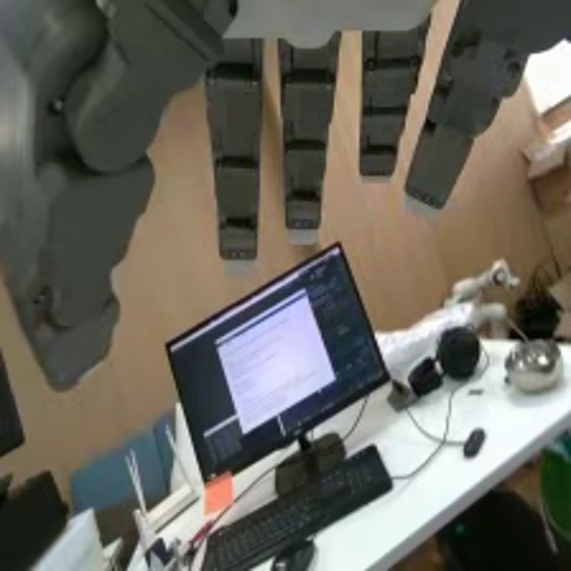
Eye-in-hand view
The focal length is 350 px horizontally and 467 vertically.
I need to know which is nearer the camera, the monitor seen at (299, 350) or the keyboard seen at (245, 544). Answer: the keyboard
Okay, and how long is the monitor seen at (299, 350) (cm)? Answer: around 53.3 cm
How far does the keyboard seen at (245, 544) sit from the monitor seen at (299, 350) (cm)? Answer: around 37.2 cm
